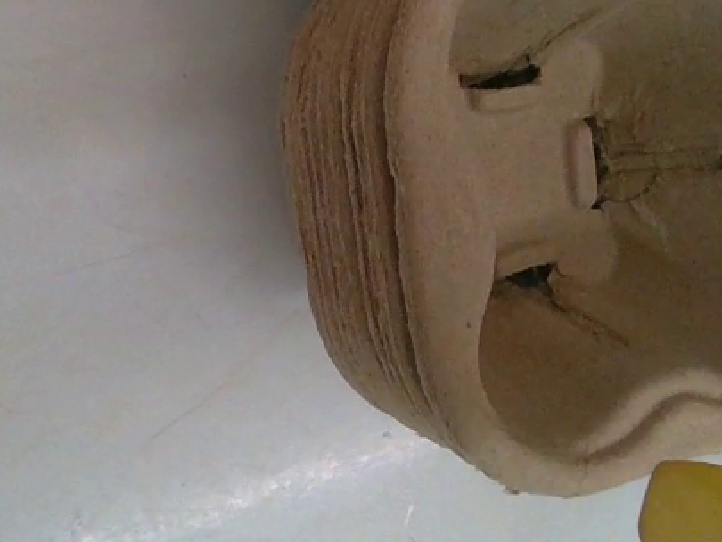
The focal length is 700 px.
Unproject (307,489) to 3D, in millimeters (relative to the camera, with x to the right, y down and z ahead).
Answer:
(-16, 62, 201)

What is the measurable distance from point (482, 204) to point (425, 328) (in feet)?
0.069

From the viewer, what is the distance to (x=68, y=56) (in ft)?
0.510

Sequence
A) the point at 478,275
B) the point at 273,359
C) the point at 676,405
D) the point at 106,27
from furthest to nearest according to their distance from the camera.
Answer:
the point at 273,359
the point at 106,27
the point at 676,405
the point at 478,275

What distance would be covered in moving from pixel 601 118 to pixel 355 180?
0.284 feet

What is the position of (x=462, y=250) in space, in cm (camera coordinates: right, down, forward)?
(1.5, -0.3, 10.8)

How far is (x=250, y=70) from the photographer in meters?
0.176

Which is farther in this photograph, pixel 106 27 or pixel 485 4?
pixel 106 27

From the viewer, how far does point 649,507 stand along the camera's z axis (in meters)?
0.100

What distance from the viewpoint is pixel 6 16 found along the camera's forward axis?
14.8cm

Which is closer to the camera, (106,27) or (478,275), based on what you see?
(478,275)

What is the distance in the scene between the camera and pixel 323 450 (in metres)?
0.202

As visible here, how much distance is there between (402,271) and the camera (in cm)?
10.9

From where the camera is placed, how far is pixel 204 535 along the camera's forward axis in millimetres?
188

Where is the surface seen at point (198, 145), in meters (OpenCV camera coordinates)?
(-0.041, -0.032, 0.173)

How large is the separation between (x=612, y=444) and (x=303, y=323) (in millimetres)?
88

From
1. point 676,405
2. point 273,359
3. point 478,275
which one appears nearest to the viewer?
point 478,275

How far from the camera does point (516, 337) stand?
0.152 meters

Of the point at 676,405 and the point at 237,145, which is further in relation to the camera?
the point at 237,145

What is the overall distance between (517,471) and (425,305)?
1.33 inches

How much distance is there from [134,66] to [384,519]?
14.7cm

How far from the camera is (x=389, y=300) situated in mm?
115

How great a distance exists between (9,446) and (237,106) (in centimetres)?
10.1
